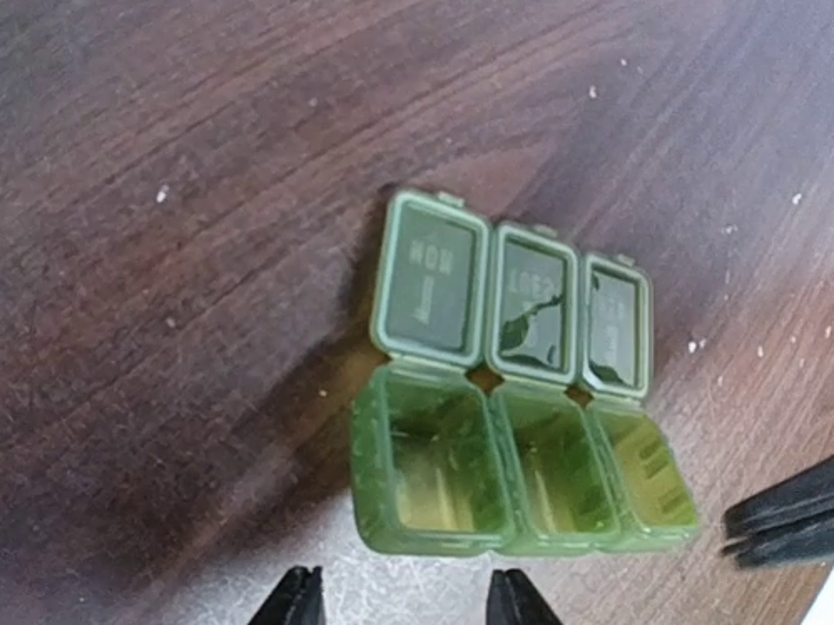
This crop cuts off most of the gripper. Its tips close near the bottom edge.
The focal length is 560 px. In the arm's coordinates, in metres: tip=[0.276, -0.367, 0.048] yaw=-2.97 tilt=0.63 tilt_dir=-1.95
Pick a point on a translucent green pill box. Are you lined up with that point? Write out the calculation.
Translucent green pill box: pixel (462, 472)
Where the gripper would land if lowered straight down: (350, 537)
Gap right in the image ≈ 0.021 m
Gap up in the image ≈ 0.019 m
Image right, in the arm's axes = (cos(yaw), sin(yaw)) = (cos(-2.97), sin(-2.97)) = (-0.985, -0.171)
Image up, in the arm's axes = (-sin(yaw), cos(yaw)) = (0.171, -0.985)
Move = gap right × image right + gap up × image up = 0.021 × (-0.985, -0.171) + 0.019 × (0.171, -0.985) = (-0.017, -0.022) m
New position = tip + move = (0.276, -0.367) + (-0.017, -0.022) = (0.259, -0.389) m
Distance to move = √((-0.017)² + (-0.022)²) = 0.028 m
Lined up (within 0.02 m)? 0.028 ≥ 0.02, so no
